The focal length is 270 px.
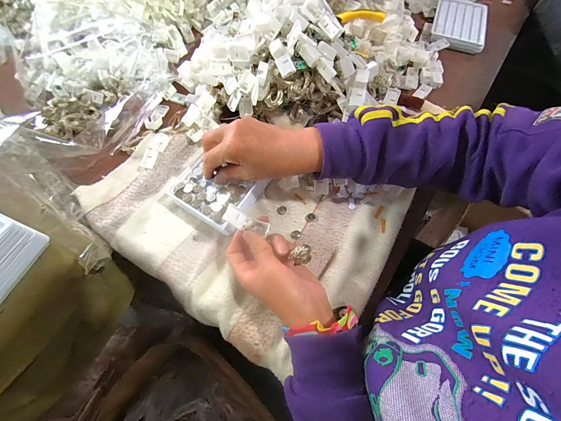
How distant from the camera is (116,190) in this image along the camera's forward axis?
1.234 ft

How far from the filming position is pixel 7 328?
0.281 m

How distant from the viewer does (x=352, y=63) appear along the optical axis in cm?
37.7

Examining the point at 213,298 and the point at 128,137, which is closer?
the point at 213,298

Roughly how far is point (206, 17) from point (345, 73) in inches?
13.07

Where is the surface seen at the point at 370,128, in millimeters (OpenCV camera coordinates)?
(95, -87, 286)

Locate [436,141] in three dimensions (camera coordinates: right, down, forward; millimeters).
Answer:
(164, -73, 284)

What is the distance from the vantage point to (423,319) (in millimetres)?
272

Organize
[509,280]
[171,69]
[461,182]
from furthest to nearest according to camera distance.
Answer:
[171,69] > [461,182] > [509,280]

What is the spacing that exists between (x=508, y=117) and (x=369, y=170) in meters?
0.138

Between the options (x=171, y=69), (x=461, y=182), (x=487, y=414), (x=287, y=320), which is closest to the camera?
(x=487, y=414)

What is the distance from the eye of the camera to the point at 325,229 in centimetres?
35.5

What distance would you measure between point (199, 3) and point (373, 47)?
1.112 feet

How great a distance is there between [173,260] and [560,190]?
0.380 metres

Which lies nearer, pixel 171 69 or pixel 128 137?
pixel 128 137

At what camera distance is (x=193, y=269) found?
330mm

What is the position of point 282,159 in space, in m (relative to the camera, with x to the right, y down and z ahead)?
(0.003, -0.056, 0.296)

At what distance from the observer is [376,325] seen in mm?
275

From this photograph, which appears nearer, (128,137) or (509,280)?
(509,280)

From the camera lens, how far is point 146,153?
0.383 metres

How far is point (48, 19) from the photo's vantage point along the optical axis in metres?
0.501

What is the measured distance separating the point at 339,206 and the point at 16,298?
38.1 cm

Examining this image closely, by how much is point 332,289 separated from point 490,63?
53.8 centimetres
